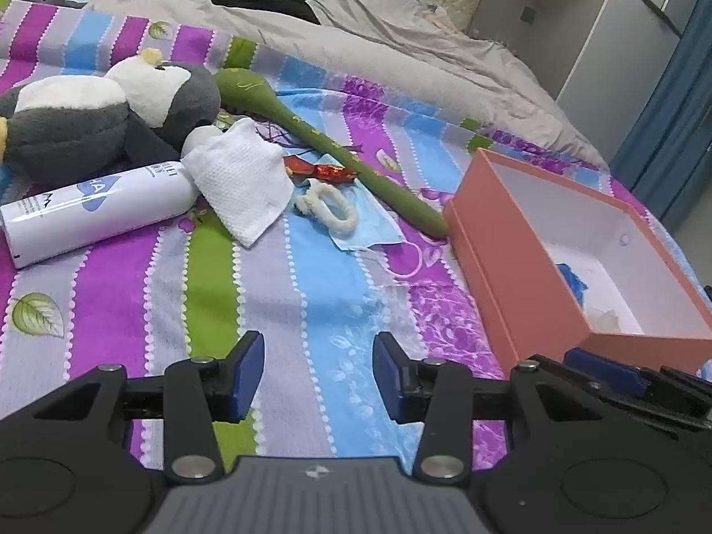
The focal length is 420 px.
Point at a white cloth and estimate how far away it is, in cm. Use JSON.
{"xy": [237, 170], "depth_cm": 42.4}
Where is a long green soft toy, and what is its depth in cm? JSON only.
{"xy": [246, 92], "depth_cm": 62.0}
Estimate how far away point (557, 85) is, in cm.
180.8
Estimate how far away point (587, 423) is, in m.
0.062
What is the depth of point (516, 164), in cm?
52.4
